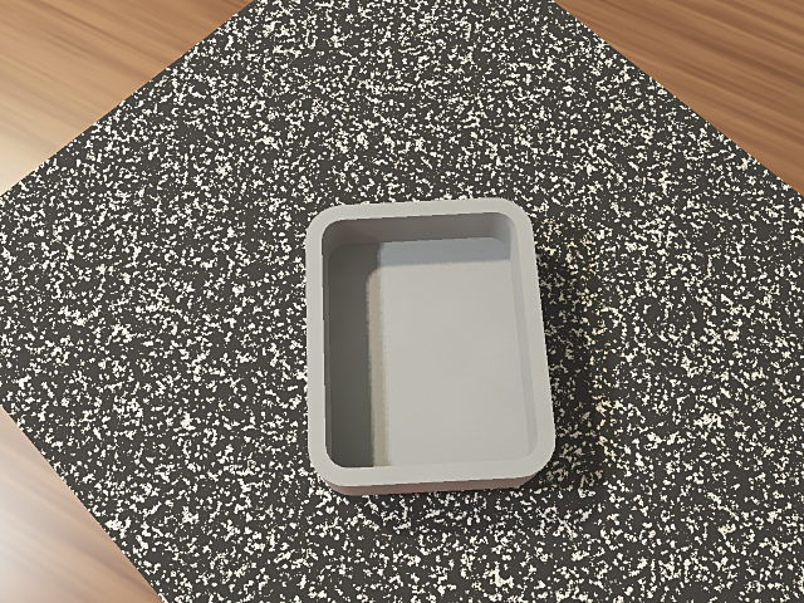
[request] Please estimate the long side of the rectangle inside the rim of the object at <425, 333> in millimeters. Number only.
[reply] 80
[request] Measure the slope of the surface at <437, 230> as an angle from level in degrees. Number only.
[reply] 90
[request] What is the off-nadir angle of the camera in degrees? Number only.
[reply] 19
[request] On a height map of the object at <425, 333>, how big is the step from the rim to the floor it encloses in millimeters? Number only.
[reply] 21
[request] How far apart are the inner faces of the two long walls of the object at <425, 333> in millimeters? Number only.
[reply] 63
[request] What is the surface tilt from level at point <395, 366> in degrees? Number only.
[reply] 0
